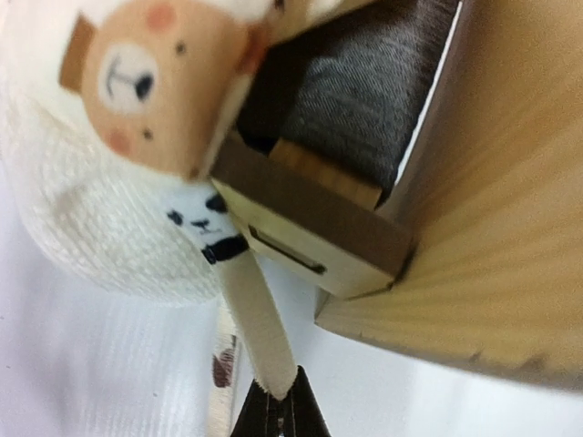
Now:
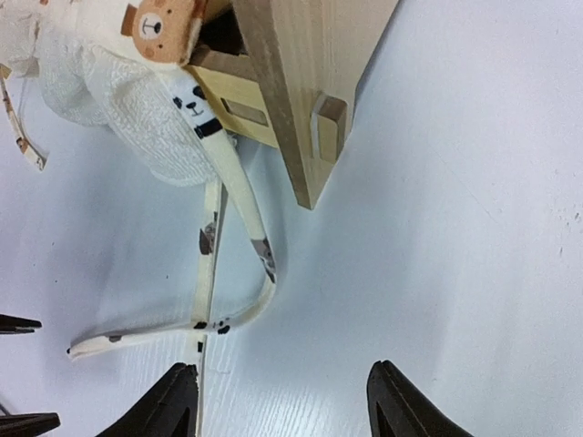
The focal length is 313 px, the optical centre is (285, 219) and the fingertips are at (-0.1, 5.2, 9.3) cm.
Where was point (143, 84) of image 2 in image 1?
[109, 184]
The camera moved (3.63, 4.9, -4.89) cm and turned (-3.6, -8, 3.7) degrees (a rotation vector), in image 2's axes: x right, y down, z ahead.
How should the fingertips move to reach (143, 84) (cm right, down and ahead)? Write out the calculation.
In image 1: (109, 184)
Lens distortion: too large to triangulate
Estimated depth: about 10.7 cm
Right of the camera: about -5.6 cm
Down from the camera: about -5.3 cm
From the fingertips = (right, down, depth) - fingertips = (-5.6, -5.3, 10.7) - (-0.1, 5.2, 9.3) = (-5.5, -10.5, 1.4) cm
Between the fingers? no
